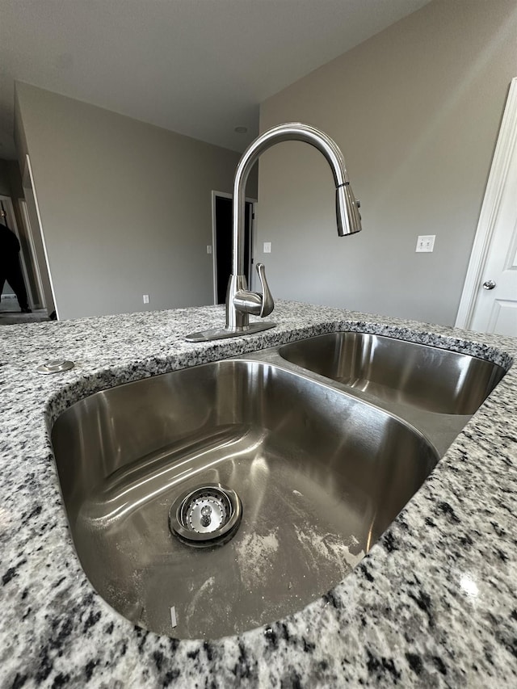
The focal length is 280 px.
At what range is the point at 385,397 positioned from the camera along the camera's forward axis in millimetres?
843

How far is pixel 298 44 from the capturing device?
185 centimetres

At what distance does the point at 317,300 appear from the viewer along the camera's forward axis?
2.45 m

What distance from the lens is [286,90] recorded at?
7.55 ft

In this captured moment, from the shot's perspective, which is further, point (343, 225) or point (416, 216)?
point (416, 216)

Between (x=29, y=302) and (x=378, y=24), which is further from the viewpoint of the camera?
(x=29, y=302)

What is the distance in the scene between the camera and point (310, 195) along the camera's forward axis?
2.32 meters

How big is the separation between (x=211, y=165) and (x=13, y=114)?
202 cm

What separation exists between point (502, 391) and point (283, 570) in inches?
17.5

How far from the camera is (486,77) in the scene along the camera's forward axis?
4.75 feet

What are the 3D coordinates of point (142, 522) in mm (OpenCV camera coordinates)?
(-190, 291, 456)

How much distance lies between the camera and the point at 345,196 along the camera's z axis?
0.57 m

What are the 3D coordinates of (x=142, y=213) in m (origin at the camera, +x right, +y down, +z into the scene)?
(-1.32, -1.49, 3.18)

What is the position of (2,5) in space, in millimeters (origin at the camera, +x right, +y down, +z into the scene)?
(-1469, -1944, 1595)

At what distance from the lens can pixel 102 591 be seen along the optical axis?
0.34 metres

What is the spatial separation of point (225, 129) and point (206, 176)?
61cm

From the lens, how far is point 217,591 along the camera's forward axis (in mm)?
367

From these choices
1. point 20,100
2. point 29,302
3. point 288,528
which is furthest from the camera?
point 29,302

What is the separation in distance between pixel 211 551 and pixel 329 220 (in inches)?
91.5

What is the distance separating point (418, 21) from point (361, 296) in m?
1.59

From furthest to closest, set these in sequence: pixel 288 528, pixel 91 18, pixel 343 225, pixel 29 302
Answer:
pixel 29 302 → pixel 91 18 → pixel 343 225 → pixel 288 528

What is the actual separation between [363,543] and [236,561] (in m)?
0.20

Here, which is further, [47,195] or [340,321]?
[47,195]
